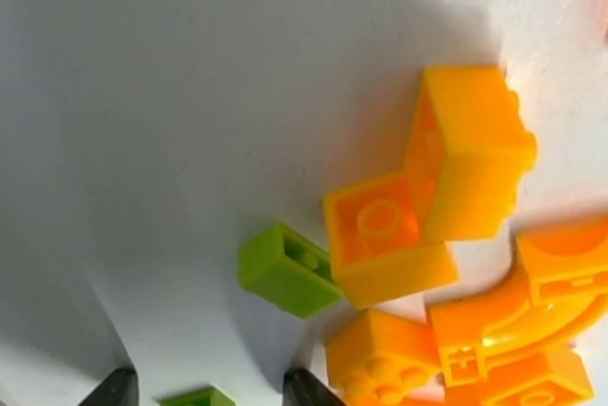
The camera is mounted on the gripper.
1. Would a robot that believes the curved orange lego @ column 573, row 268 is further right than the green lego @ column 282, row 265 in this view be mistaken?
No.
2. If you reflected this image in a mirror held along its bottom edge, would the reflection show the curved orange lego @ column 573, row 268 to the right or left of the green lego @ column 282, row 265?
Right.
